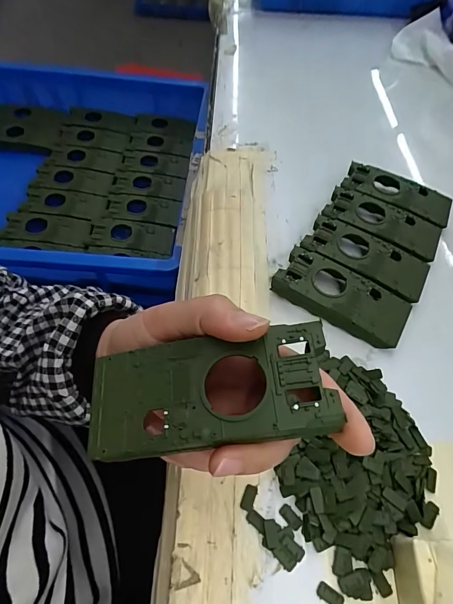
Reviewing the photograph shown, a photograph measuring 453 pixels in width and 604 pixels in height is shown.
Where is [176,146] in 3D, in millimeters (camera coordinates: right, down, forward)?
(-75, -234, 563)

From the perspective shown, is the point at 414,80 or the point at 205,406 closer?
the point at 205,406

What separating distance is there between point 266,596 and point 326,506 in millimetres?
56

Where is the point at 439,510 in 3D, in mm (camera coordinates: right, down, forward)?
(129, 127, 225)

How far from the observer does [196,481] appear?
23.1cm

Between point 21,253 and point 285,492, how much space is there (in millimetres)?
328

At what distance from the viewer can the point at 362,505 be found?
0.696ft

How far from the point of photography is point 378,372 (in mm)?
267

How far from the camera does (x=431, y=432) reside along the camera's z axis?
0.831ft

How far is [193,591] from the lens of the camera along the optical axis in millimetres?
200

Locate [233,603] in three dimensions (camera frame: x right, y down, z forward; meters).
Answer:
(0.004, 0.161, 0.199)

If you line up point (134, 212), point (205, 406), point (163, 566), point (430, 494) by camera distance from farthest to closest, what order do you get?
point (134, 212) → point (430, 494) → point (163, 566) → point (205, 406)

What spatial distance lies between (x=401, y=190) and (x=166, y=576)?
36.7cm

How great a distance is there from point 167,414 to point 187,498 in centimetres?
10.3

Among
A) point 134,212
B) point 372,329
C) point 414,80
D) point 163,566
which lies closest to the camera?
point 163,566

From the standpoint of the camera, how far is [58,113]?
23.13 inches

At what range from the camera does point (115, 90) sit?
57.4cm

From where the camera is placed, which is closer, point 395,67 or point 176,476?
point 176,476

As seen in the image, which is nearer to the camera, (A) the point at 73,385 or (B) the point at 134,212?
(A) the point at 73,385

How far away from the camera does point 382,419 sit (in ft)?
0.789

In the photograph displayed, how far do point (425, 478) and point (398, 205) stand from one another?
0.784 feet

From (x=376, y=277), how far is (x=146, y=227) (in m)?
0.287

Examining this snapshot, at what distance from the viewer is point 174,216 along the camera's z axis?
482mm
